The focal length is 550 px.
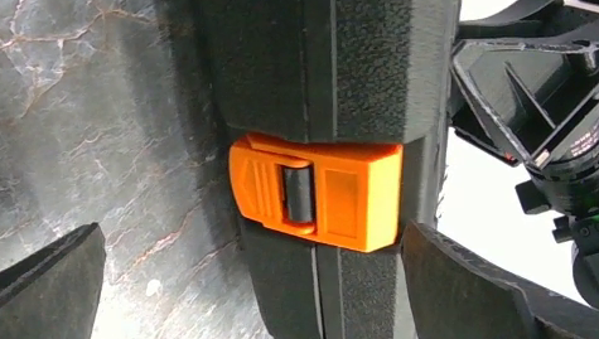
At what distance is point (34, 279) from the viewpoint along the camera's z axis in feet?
0.325

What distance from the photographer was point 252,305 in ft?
0.951

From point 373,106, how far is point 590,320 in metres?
0.080

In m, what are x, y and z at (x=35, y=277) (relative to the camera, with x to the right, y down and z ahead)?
(-0.050, 0.020, 0.099)

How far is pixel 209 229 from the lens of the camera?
0.232m

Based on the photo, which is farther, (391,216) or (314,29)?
(391,216)

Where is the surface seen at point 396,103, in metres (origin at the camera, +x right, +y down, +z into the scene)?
(0.026, -0.018, 0.149)

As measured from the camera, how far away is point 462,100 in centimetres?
33.2

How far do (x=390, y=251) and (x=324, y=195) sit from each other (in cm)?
3.0

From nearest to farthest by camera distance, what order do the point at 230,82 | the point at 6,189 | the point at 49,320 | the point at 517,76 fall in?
the point at 49,320 < the point at 6,189 < the point at 230,82 < the point at 517,76

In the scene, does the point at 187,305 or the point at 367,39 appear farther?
the point at 187,305

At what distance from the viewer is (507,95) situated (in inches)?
11.31

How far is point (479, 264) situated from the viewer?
112 mm

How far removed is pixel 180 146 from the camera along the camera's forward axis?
0.656ft

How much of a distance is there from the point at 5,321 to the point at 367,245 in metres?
0.112

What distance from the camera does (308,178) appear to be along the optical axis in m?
0.169

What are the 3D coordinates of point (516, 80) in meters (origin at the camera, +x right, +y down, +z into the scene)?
(0.108, -0.045, 0.281)

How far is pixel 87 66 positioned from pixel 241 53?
0.145ft

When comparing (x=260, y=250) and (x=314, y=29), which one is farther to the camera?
(x=260, y=250)

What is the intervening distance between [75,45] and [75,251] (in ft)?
0.198

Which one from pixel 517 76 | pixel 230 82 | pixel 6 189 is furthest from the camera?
pixel 517 76

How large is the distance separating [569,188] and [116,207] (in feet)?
1.018

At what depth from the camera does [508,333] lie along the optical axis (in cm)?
8.9
